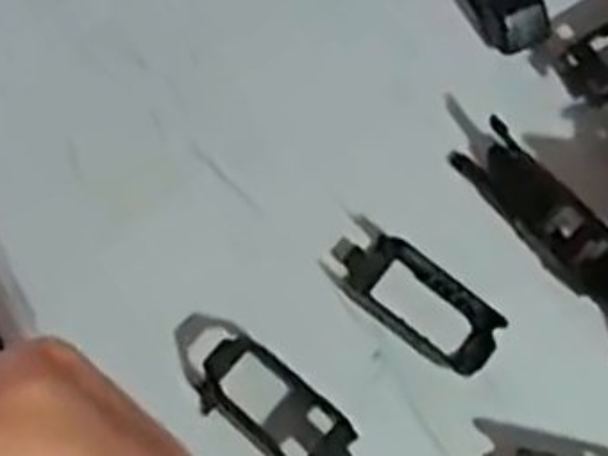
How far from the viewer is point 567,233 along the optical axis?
364mm

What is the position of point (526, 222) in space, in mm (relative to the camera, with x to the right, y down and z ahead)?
(70, -2, 369)

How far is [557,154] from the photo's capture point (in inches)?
15.05

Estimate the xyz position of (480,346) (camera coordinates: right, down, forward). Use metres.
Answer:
(0.052, 0.035, 0.351)

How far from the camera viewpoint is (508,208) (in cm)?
37.1

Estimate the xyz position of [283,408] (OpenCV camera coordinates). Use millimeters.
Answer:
(-6, 52, 340)

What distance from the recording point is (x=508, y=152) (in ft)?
1.207

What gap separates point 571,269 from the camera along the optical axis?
36.4 centimetres

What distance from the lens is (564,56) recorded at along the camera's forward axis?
0.385 meters

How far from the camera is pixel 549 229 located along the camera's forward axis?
36.7cm

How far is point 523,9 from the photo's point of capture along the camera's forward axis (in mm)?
381

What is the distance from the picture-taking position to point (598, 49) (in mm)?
392
